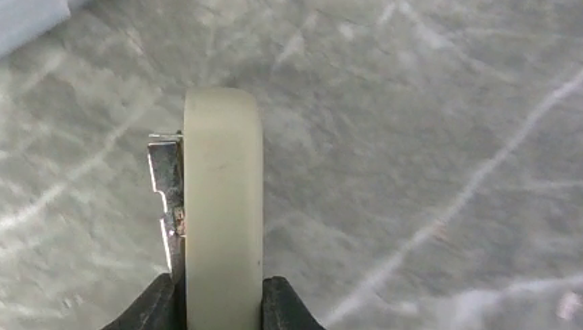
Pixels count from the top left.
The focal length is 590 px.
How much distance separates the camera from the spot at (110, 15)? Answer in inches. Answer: 6 in
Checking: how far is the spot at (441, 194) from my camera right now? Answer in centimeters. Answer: 17 cm
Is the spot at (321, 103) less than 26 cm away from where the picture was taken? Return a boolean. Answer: True
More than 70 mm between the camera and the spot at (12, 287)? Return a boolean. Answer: True
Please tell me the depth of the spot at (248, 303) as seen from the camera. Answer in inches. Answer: 5 in
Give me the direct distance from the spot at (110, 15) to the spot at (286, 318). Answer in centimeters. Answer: 9 cm
